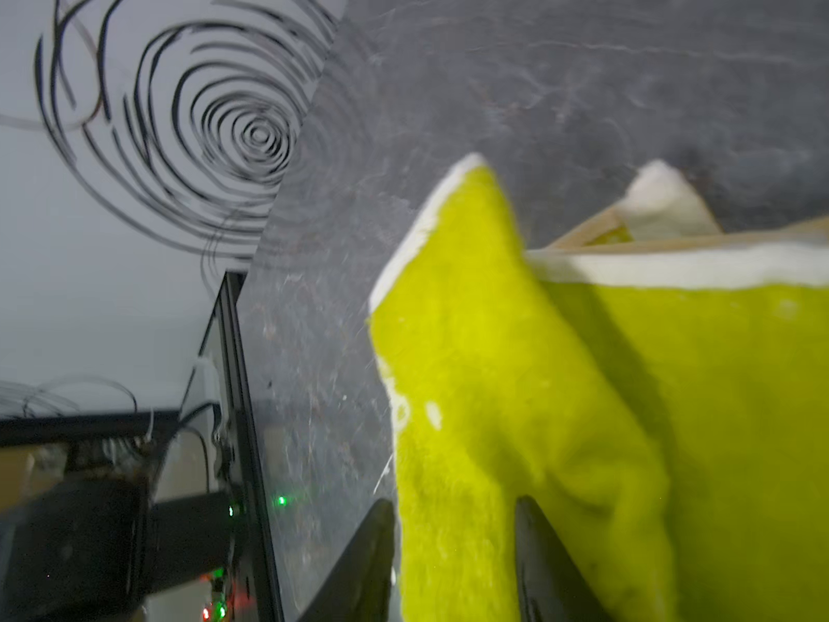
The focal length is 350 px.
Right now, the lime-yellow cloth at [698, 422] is 6.5 cm from the gripper tips.
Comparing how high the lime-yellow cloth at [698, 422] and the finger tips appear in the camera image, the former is higher.
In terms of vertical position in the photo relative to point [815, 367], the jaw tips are further down.
